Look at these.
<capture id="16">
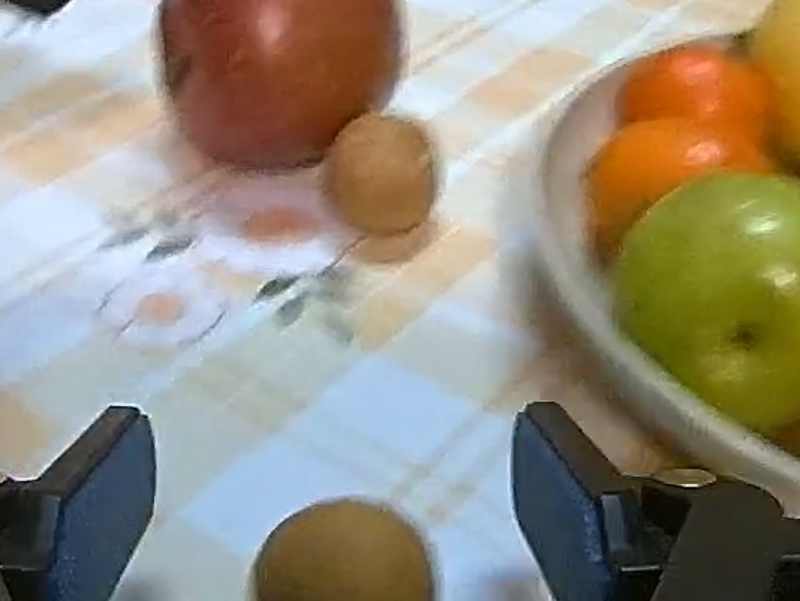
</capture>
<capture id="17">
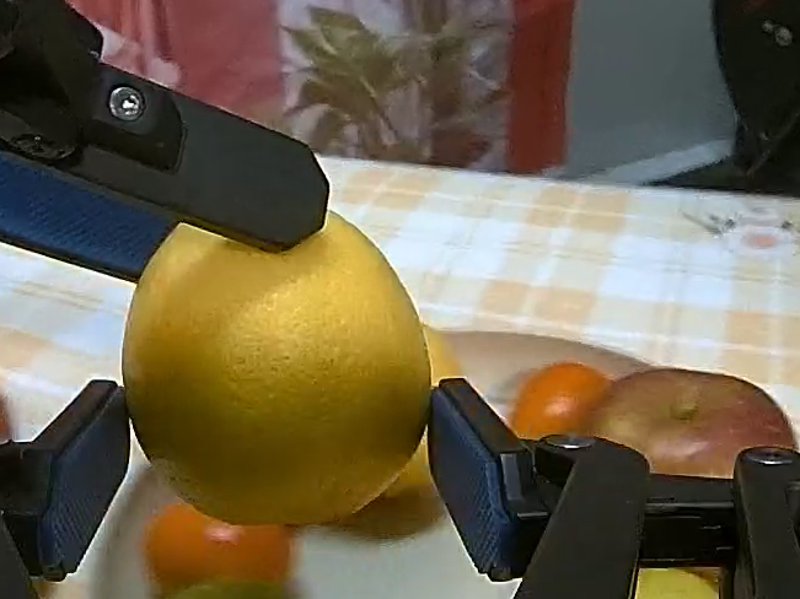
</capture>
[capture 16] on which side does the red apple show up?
Left.
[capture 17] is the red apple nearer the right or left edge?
Right.
